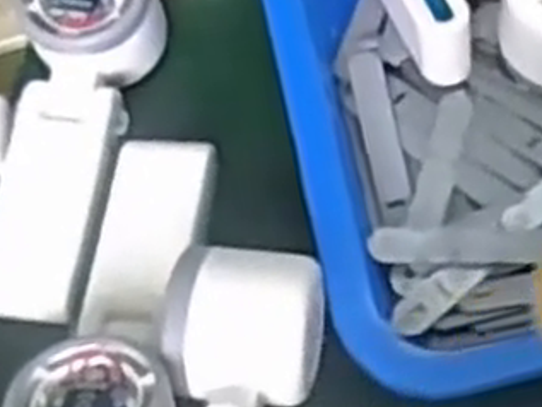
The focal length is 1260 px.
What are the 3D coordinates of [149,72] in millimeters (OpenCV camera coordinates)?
(-55, -61, 595)

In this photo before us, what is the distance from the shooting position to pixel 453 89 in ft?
1.798

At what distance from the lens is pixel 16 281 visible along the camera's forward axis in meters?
0.539

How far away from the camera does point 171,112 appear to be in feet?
1.947

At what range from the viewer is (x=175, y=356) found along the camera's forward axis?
478 millimetres

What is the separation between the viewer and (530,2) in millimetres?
499

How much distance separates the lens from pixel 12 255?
54.1 centimetres

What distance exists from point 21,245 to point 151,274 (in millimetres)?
65

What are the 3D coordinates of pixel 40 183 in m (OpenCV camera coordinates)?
(-0.096, -0.009, 0.551)

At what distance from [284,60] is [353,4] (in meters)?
0.077

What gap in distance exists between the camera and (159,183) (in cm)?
54.4

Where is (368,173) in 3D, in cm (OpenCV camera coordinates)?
(4.2, -1.3, 54.1)

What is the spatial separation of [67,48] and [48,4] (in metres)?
0.022

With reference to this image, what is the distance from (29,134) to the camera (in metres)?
0.558

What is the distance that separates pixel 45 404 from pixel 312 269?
0.355 feet

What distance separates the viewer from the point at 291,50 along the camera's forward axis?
541 mm

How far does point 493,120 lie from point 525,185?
0.034 m
